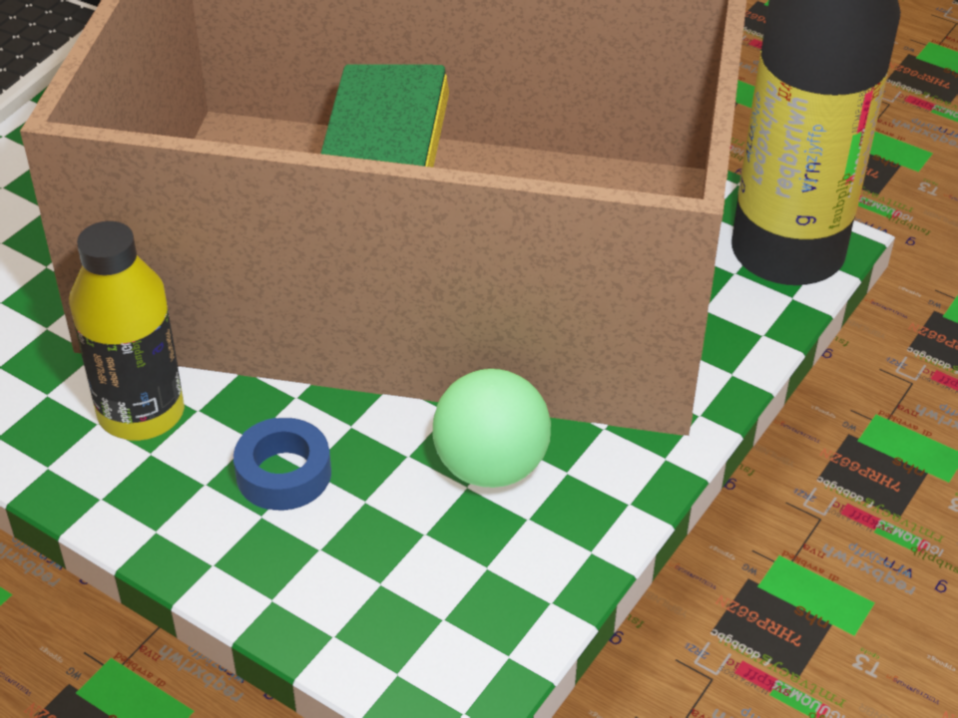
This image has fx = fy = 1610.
[request] The ball at (491, 428) nearer to the lens than the sponge at (388, 114)?
[reply] Yep
[request] What's the depth to pixel (685, 43)? Report lengths in m. Answer in a sentence.
[reply] Pixel (685, 43) has a depth from the camera of 1.052 m.
[request] What's the length of the vector from pixel (179, 31) to the ball at (491, 428)? Report lengths in m. Answer in a sentence.
[reply] The real-world distance between pixel (179, 31) and the ball at (491, 428) is approximately 0.389 m.
[request] Give me the range from the camera to the bottle at (125, 336). Report lengths in m. Answer in a sentence.
[reply] Relative to the camera, the bottle at (125, 336) sits at a depth of 0.884 m.
[request] Checking: how far is pixel (887, 474) from my camera right now? Report lengths in m. Answer in a sentence.
[reply] From the viewpoint of this photo, pixel (887, 474) is 1.874 m away.
[request] Looking at this photo, what's the depth of pixel (90, 576)? Report lengths in m. Answer in a sentence.
[reply] Measured from the camera, pixel (90, 576) is 0.897 m away.
